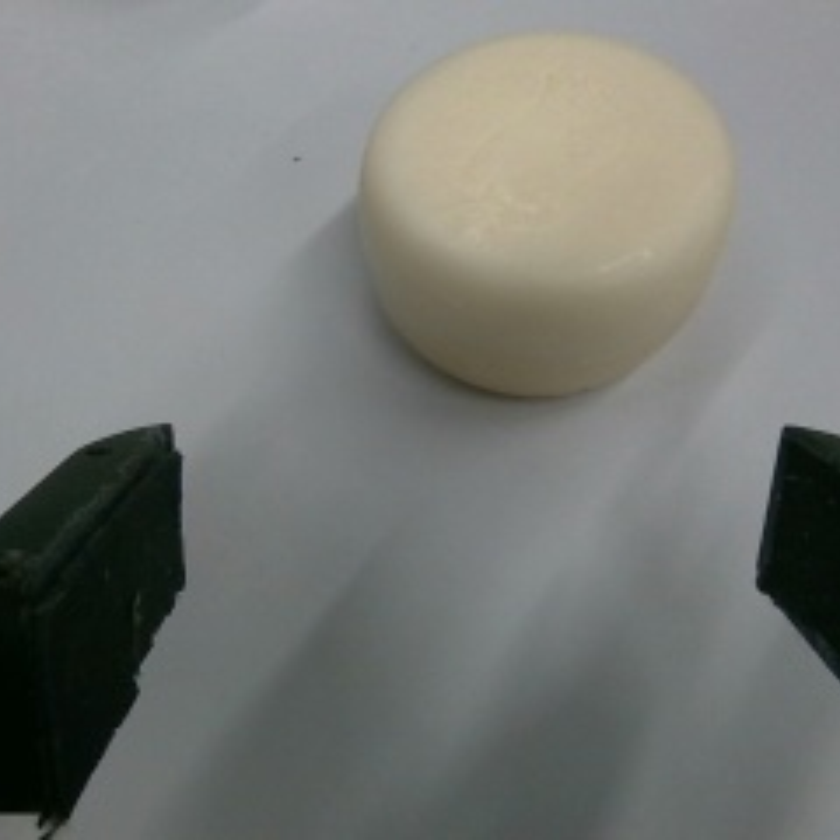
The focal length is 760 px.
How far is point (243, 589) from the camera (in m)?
0.136
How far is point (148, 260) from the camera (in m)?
0.169
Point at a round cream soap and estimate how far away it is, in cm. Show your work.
Location: (551, 208)
Opposite edges: (358, 215), (729, 215)
Span in the image = 729 - 358 = 371 px
Actual span ≈ 6.1 cm
Distance = focal length × actual span / span in the image = 760 × 6.1 / 371 = 12.5 cm
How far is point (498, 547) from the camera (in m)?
0.137
